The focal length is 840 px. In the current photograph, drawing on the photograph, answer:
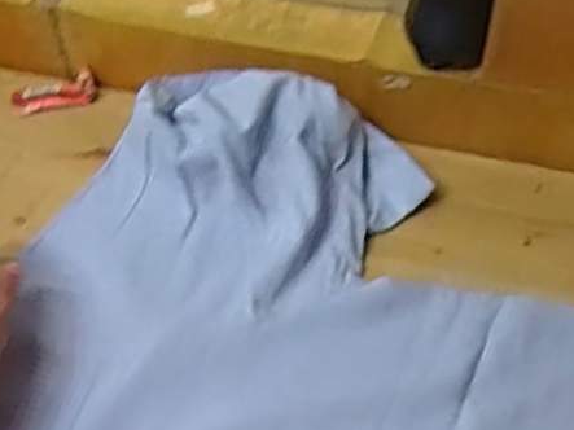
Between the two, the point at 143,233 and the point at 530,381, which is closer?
the point at 530,381

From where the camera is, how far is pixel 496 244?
1.777 feet

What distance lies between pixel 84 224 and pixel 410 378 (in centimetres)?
23.8

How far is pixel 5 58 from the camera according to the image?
689 millimetres

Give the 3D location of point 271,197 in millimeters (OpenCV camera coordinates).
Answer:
(-10, -11, 546)

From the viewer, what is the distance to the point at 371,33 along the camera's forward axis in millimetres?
577

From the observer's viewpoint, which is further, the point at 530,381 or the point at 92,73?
the point at 92,73

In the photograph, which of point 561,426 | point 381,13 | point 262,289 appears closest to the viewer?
point 561,426

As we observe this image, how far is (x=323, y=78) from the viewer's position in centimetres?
57.5

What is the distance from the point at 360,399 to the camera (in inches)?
18.89

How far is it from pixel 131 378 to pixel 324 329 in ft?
0.384

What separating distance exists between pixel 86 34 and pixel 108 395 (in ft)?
0.904

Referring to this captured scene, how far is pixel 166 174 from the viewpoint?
56.6 cm

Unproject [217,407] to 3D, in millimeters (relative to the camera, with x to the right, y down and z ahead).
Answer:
(-40, 109, 476)

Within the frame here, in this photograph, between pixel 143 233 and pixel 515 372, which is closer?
pixel 515 372

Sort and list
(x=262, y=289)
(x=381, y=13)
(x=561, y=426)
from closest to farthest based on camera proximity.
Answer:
(x=561, y=426), (x=262, y=289), (x=381, y=13)

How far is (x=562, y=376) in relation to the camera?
480 mm

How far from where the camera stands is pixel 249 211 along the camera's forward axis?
1.805 feet

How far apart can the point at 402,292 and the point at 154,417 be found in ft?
0.546

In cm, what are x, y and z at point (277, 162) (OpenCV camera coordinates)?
(-0.6, -3.4, 54.9)

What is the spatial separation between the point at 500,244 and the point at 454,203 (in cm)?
4.3

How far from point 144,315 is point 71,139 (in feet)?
0.536

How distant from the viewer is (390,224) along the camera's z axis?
553 mm
